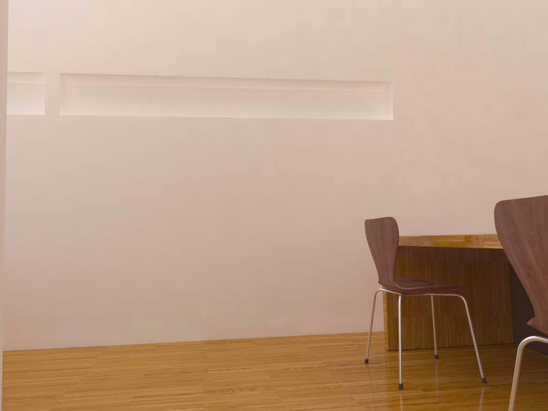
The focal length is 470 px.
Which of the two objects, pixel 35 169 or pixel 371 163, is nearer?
pixel 35 169

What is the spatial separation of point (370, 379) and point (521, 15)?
2.82 meters

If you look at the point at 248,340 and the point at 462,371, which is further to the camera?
the point at 248,340

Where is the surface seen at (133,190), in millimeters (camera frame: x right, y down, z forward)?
(-857, -90, 2895)

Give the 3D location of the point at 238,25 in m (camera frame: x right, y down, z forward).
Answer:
(-0.23, -1.16, 3.06)

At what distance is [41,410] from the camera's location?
1.74 meters

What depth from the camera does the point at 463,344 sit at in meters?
2.58

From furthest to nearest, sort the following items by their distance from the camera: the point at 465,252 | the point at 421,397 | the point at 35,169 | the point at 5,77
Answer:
the point at 35,169 → the point at 465,252 → the point at 421,397 → the point at 5,77

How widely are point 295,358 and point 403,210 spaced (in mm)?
1277

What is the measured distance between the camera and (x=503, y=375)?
204 cm

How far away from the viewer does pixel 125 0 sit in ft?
9.74

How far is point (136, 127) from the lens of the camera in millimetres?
2923

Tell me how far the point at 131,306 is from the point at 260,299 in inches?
30.7

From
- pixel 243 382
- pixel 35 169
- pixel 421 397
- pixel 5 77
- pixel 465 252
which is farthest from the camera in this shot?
pixel 35 169

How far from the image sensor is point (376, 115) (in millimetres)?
3384

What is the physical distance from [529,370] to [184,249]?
1.92m

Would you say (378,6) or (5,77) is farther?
(378,6)

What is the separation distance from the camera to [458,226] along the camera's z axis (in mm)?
3177

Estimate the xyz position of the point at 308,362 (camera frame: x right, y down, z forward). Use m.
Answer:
(0.17, 0.77, 2.34)

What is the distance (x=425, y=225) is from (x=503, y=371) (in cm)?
120

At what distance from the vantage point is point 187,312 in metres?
2.89

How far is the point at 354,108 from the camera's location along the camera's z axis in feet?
11.0

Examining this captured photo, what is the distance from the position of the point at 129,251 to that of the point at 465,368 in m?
1.94
